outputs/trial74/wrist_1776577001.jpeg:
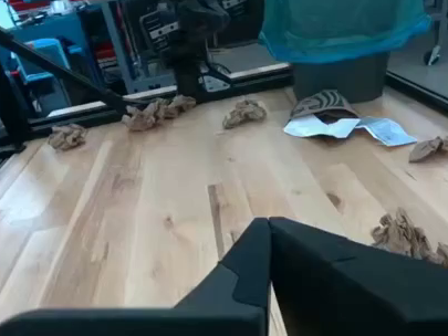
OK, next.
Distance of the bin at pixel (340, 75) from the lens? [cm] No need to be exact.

58

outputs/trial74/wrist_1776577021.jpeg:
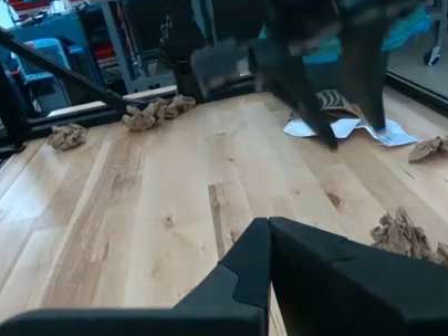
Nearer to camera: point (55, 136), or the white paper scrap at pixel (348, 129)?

white paper scrap at pixel (348, 129)

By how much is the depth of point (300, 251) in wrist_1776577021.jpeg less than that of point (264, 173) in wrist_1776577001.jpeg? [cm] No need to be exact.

39

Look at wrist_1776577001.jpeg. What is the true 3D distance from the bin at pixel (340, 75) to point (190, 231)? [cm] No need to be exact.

37

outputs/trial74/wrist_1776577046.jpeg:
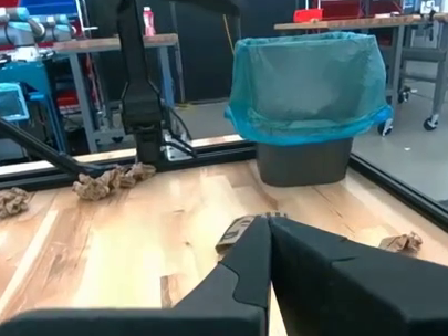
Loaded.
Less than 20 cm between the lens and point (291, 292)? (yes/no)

Yes

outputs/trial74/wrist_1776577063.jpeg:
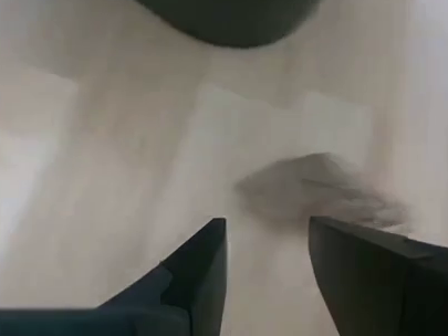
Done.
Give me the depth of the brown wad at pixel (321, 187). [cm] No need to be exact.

14

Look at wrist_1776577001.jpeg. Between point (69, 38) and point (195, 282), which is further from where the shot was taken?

point (69, 38)

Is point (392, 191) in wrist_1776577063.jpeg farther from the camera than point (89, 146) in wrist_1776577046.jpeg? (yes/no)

No

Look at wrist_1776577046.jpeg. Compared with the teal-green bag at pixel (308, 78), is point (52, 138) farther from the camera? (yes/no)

Yes

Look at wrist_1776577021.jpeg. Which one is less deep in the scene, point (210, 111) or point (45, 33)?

point (210, 111)

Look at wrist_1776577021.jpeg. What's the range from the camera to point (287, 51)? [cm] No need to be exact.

25

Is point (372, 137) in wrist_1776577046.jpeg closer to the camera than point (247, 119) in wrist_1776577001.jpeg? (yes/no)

No

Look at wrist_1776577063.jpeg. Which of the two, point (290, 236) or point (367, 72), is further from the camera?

point (367, 72)

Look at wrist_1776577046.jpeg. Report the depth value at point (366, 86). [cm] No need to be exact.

53

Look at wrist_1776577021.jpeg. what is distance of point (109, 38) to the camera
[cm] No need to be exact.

288

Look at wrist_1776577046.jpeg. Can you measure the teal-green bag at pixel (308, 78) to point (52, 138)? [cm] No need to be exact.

243

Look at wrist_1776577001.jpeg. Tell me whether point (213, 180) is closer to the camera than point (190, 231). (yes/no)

No

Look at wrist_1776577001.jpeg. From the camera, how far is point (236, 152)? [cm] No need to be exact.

54

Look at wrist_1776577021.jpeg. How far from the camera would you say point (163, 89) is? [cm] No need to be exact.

82

